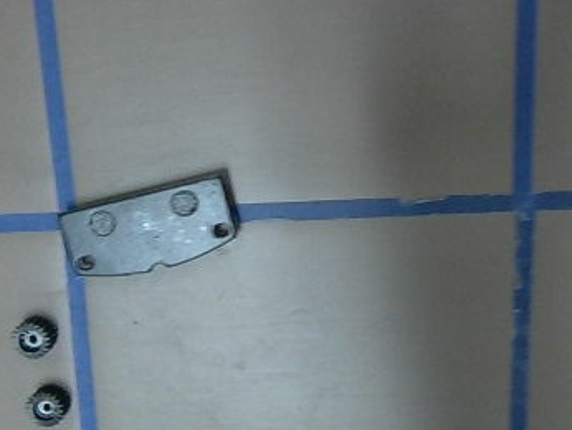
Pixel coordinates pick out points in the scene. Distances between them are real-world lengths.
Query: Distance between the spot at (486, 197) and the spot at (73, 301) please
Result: 23.5 cm.
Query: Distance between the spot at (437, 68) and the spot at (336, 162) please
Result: 7.1 cm.
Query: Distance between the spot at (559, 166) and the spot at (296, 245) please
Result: 14.6 cm.
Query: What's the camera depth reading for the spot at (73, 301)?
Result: 43.7 cm.
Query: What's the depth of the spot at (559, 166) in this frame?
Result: 40.2 cm.
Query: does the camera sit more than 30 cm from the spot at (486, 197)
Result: Yes.
